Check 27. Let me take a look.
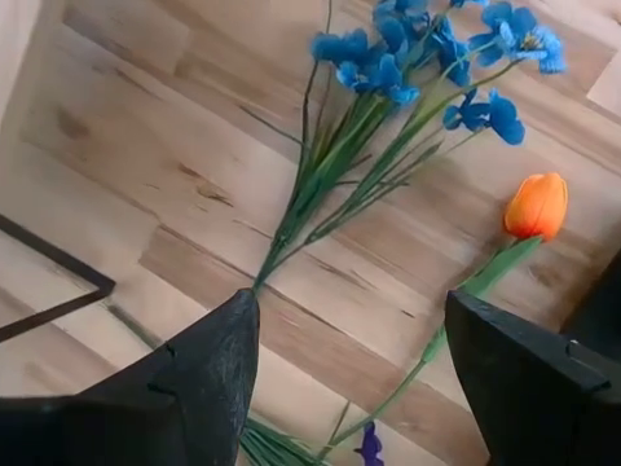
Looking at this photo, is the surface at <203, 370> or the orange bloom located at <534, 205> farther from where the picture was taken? the orange bloom located at <534, 205>
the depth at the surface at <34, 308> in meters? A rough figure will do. approx. 0.36 m
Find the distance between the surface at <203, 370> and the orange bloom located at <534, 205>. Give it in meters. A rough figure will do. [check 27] approx. 0.24 m
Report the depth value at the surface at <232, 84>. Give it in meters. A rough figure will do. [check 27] approx. 0.30 m
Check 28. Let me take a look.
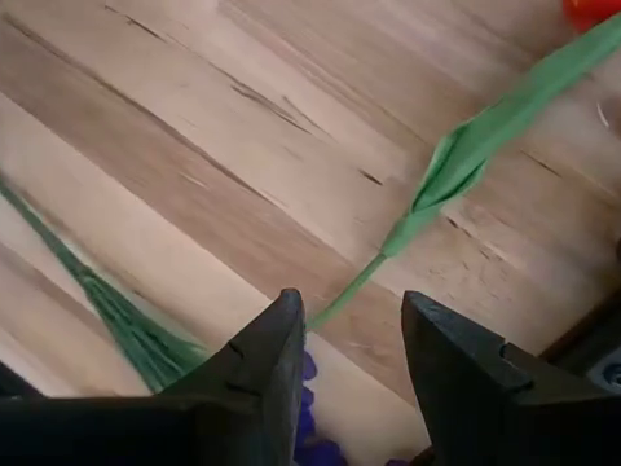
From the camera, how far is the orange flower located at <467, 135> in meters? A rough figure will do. approx. 0.15 m
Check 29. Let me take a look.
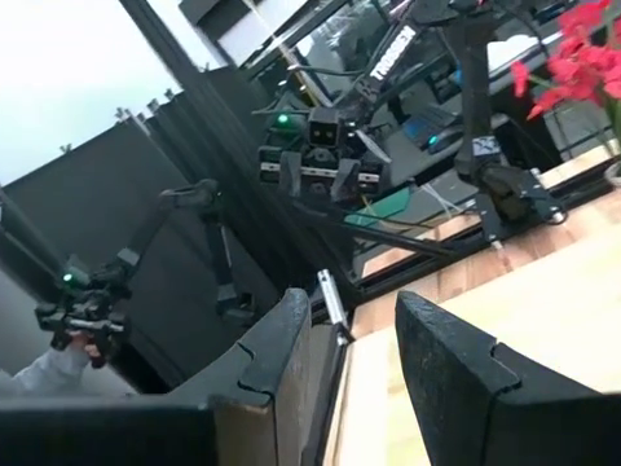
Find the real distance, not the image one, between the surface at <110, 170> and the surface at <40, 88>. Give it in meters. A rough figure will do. approx. 0.65 m
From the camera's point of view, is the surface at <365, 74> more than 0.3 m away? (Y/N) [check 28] N
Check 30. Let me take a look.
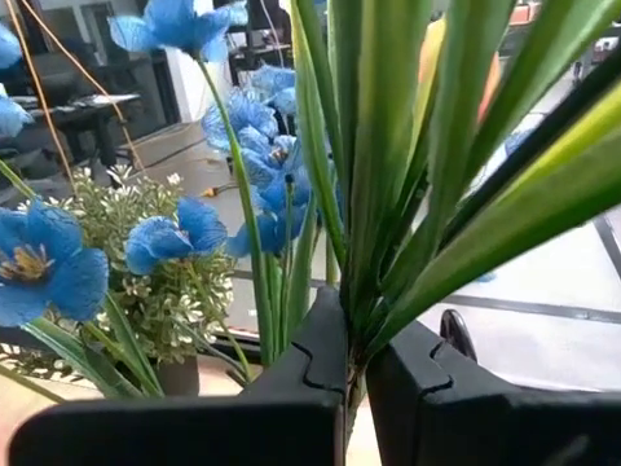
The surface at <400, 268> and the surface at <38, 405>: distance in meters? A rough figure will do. approx. 0.23 m
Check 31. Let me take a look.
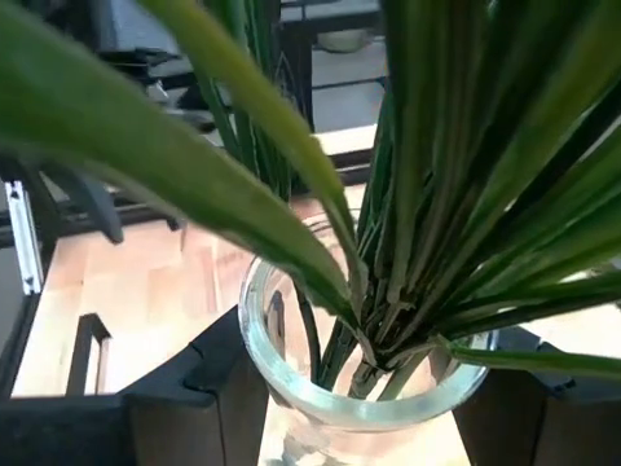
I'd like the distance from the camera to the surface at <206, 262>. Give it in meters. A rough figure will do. approx. 0.60 m
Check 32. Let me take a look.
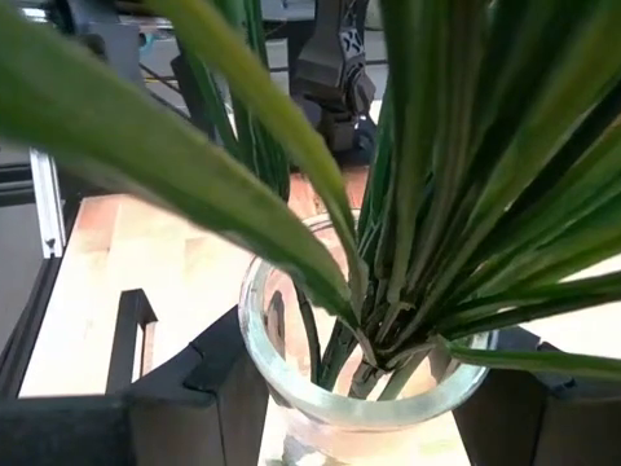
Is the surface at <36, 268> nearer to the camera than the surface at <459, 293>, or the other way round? the surface at <459, 293>
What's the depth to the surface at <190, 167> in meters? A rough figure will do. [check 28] approx. 0.21 m
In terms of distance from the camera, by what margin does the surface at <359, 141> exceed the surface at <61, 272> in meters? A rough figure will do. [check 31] approx. 0.21 m
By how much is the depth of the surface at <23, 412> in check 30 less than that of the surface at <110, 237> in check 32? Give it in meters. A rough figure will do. 0.31 m
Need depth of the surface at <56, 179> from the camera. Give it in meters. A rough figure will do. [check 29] approx. 2.21 m
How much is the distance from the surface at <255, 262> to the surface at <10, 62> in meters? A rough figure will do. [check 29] approx. 1.87 m
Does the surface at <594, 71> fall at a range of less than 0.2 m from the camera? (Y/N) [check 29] N
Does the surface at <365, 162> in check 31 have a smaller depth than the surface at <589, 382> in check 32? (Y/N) N
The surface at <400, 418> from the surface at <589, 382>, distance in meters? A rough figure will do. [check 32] approx. 0.03 m
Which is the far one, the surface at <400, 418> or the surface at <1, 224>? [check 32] the surface at <1, 224>
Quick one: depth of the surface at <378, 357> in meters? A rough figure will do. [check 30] approx. 0.08 m
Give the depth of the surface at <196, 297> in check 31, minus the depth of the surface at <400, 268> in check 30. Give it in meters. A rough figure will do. 0.47 m
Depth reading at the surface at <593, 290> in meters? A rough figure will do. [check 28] approx. 0.17 m
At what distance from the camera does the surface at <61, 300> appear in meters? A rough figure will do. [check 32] approx. 0.45 m
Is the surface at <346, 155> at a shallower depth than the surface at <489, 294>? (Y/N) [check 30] Y
